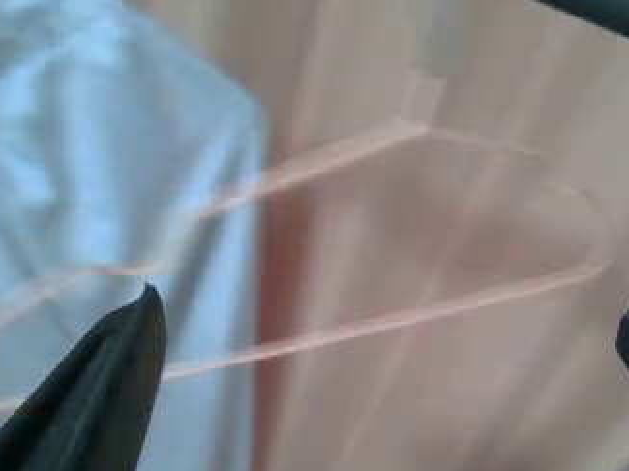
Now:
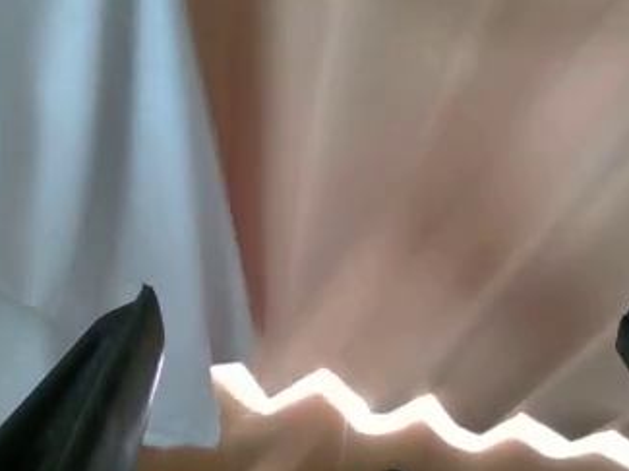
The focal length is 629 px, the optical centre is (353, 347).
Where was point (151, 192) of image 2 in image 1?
[198, 314]
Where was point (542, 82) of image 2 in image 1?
[484, 304]
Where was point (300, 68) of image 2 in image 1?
[314, 271]
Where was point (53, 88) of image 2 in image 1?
[164, 227]
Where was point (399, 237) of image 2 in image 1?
[375, 420]
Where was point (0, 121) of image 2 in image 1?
[131, 237]
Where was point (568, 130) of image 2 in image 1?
[504, 342]
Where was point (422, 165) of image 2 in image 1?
[397, 358]
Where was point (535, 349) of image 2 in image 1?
out of view
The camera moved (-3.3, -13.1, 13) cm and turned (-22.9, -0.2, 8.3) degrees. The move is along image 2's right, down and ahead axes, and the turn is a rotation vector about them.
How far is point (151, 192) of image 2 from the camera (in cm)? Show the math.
Match in image 1: (198, 314)
Lens distortion: small
With the camera's turn undone = (198, 314) rotated by (22.9, 0.2, -8.3) degrees = (162, 69)
Shift in y = 69 - 192 = -123 px
Pixels from centre = 69 - 347 = -278 px
Depth = (focal length * move down - pixels from centre * move ahead) / shift = (629 * (-13.1) - (-278) * 13) / (-123) = (-8239.9 - (-3614)) / (-123) = -4625.9 / (-123) = 37.6 cm
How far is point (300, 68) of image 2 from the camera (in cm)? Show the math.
Match in image 1: (314, 271)
Lens distortion: small
With the camera's turn undone = (314, 271) rotated by (22.9, 0.2, -8.3) degrees = (279, -4)
Shift in y = -4 - 68 = -72 px
Pixels from centre = -4 - 347 = -351 px
Depth = (focal length * move down - pixels from centre * move ahead) / shift = (629 * (-13.1) - (-351) * 13) / (-72) = (-8239.9 - (-4563)) / (-72) = -3676.9 / (-72) = 51.1 cm
